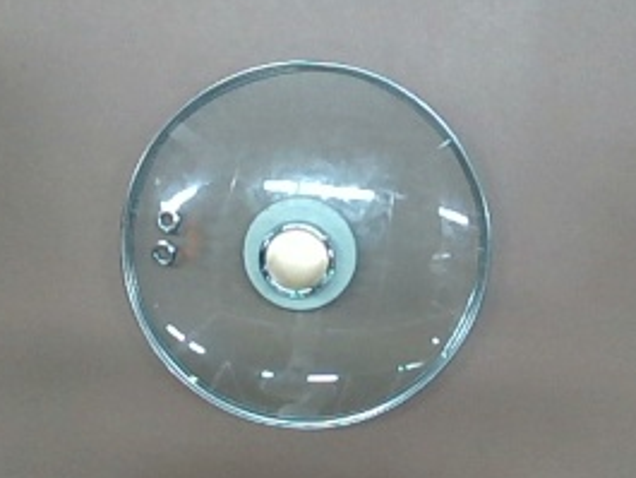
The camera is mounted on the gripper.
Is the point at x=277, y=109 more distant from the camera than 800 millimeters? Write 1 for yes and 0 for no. 0
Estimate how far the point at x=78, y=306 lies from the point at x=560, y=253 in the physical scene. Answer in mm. 319
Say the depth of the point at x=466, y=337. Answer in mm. 609
